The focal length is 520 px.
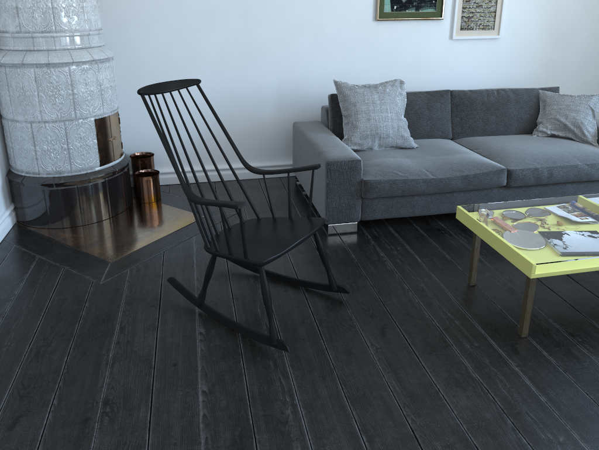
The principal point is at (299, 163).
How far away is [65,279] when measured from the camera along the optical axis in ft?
8.70

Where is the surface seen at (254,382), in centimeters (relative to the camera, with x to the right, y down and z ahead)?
(-17, 83, 195)

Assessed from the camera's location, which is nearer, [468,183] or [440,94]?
[468,183]

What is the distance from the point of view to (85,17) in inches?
122

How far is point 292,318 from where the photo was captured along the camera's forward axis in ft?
7.66

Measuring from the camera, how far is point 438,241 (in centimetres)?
307

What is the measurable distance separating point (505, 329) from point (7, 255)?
2.64 m

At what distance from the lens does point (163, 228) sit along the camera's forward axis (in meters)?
3.23

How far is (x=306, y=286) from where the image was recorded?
8.43 feet

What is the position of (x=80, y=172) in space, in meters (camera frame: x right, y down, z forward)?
(-1.36, 0.06, 3.20)

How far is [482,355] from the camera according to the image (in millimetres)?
2094

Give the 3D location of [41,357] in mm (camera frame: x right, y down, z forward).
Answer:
(-1039, 782, 2077)

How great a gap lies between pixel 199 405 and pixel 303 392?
0.38m

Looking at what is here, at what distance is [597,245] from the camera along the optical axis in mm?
9887

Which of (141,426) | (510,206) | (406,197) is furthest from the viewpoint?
(510,206)

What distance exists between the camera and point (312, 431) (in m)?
1.73

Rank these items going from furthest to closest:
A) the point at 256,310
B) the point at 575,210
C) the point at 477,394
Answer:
the point at 575,210 > the point at 256,310 > the point at 477,394

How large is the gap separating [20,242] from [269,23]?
2.21 m

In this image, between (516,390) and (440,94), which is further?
(440,94)

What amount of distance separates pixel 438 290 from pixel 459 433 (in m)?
0.89

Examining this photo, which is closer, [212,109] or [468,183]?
[212,109]

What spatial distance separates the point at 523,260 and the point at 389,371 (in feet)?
2.26

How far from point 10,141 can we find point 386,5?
109 inches
